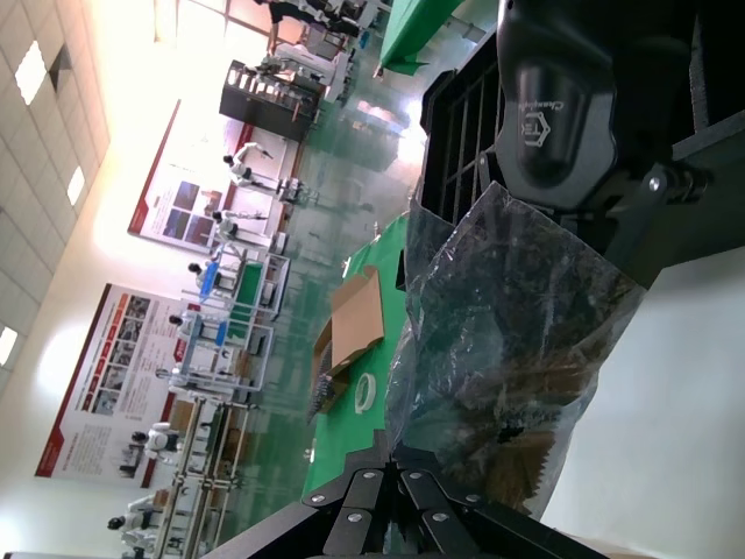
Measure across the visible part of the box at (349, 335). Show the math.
True span ~ 42.5 cm
Edge pixels: (323, 411), (374, 268)
Span in pixels = sqrt((374 - 323)**2 + (411 - 268)**2) = 152 px
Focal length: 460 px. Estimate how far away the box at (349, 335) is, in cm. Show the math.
Distance from the camera = focal length * true span / span in pixels = 460 * 42.5 / 152 = 128.6 cm
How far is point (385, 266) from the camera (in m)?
1.198
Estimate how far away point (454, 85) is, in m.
0.663
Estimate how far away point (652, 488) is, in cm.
38.8
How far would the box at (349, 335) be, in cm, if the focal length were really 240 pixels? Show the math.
Distance from the camera = focal length * true span / span in pixels = 240 * 42.5 / 152 = 67.1 cm
